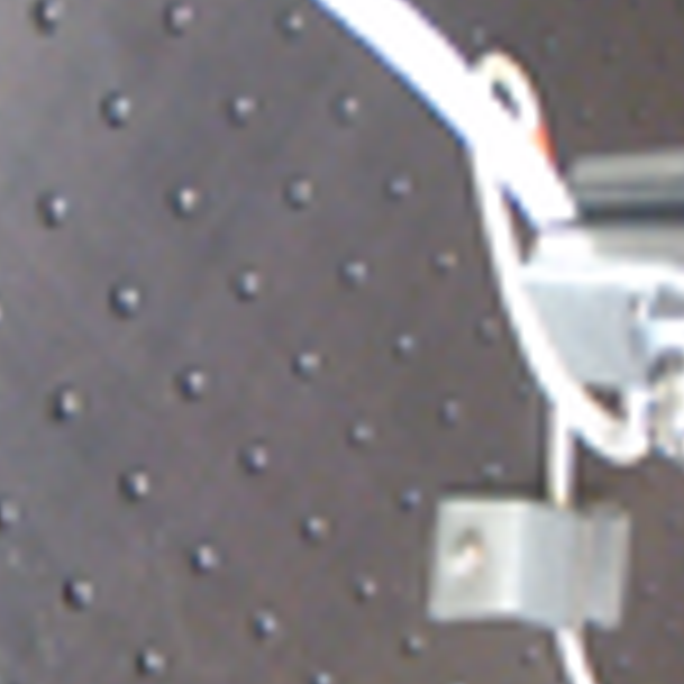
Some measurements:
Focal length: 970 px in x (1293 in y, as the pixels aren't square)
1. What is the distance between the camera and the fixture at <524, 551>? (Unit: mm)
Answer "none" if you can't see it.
313 mm
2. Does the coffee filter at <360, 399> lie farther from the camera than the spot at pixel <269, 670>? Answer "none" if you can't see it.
none
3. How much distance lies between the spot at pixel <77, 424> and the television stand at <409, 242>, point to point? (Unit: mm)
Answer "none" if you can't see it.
none
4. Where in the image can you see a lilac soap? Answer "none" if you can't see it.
none
